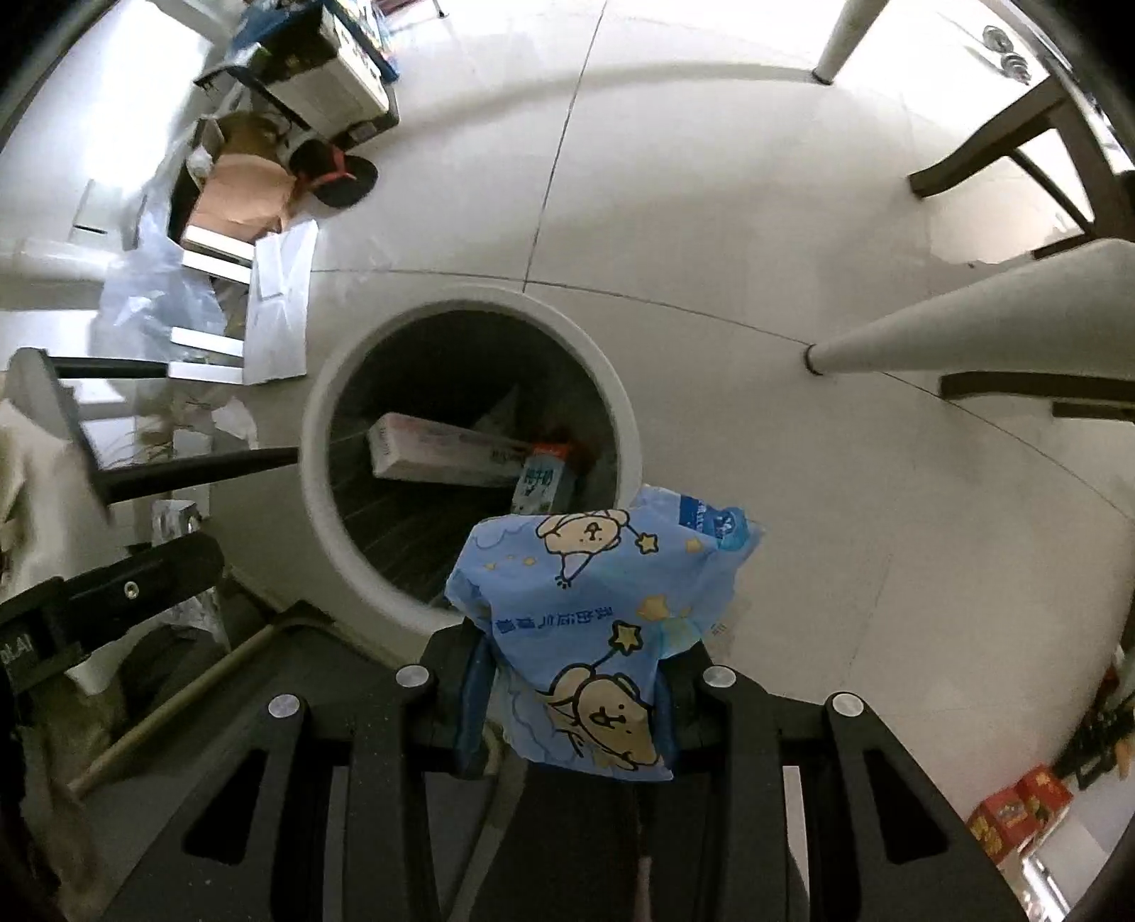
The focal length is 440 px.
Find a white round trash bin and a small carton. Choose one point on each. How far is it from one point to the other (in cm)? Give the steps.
White round trash bin: pixel (443, 359), depth: about 35.7 cm
Small carton: pixel (408, 446), depth: about 33.3 cm
Difference across the image: about 7.9 cm
Depth difference = 35.7 - 33.3 = 2.4 cm
Distance = sqrt(difference across the image^2 + depth difference^2) = sqrt(7.9^2 + 2.4^2) = 8.3 cm
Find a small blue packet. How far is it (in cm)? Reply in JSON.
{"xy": [581, 600], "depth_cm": 8.0}
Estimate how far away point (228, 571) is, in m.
0.625
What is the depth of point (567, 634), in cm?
8.0
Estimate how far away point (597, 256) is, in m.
0.500
